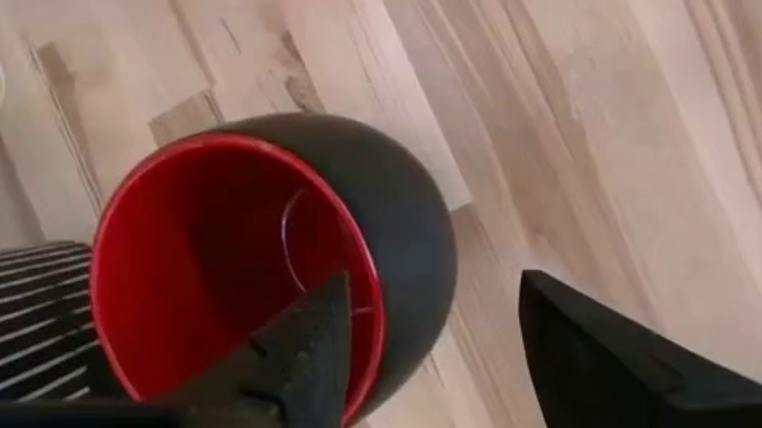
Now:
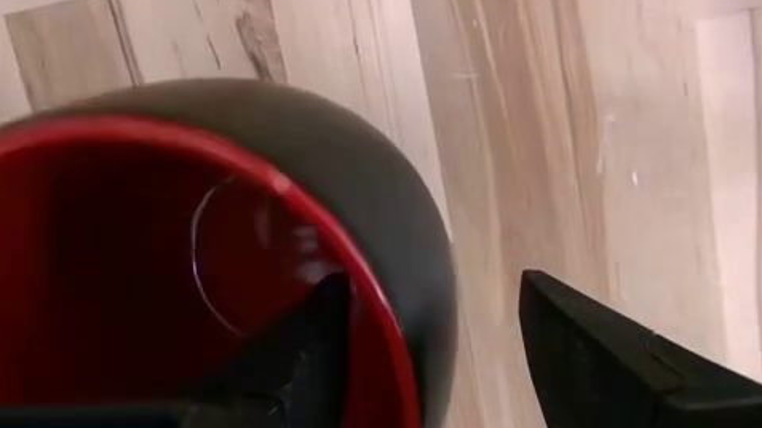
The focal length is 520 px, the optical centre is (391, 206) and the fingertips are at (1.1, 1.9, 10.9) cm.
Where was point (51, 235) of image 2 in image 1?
[190, 234]
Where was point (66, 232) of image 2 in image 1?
[198, 233]
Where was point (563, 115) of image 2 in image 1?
[534, 86]
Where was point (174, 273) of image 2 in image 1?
[275, 271]
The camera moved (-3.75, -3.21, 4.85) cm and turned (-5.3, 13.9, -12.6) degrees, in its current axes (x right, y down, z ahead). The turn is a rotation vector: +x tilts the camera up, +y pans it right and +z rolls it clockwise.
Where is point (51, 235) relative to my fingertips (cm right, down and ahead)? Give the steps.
In image 1: (190, 234)
Lens distortion: small
Without the rotation = (190, 234) rotated by (5.3, -13.9, 12.6) degrees = (30, 120)
Disparity in y = 120 - 235 = -115 px
Pixels from centre = 120 - 206 = -86 px
Depth = (focal length · move down - pixels from centre · move ahead) / disparity = (520 · (-3.21) - (-86) · 4.85) / (-115) = (-1669.2 - (-417.1)) / (-115) = -1252.1 / (-115) = 10.9 cm
Right of the camera = (x - centre x) · depth / focal length = (51 - 391) · 10.9 / 520 = -7.1 cm
Down from the camera = (y - centre y) · depth / focal length = (235 - 206) · 10.9 / 520 = 0.6 cm
From the fingertips = (right, down, depth) - fingertips = (-7.1, 0.6, 10.9) - (1.1, 1.9, 10.9) = (-8.2, -1.3, 0.0) cm
Would the fingertips close on that exact spot? no
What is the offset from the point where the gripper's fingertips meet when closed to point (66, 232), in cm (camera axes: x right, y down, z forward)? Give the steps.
In image 1: (198, 233)
Lens distortion: small
Without the rotation = (198, 233) rotated by (5.3, -13.9, 12.6) degrees = (41, 122)
Disparity in y = 122 - 232 = -110 px
Pixels from centre = 122 - 206 = -84 px
Depth = (focal length · move down - pixels from centre · move ahead) / disparity = (520 · (-3.21) - (-84) · 4.85) / (-110) = (-1669.2 - (-407.4)) / (-110) = -1261.8 / (-110) = 11.5 cm
Right of the camera = (x - centre x) · depth / focal length = (66 - 391) · 11.5 / 520 = -7.2 cm
Down from the camera = (y - centre y) · depth / focal length = (232 - 206) · 11.5 / 520 = 0.6 cm
From the fingertips = (right, down, depth) - fingertips = (-7.2, 0.6, 11.5) - (1.1, 1.9, 10.9) = (-8.3, -1.3, 0.6) cm
Would the fingertips close on that exact spot? no
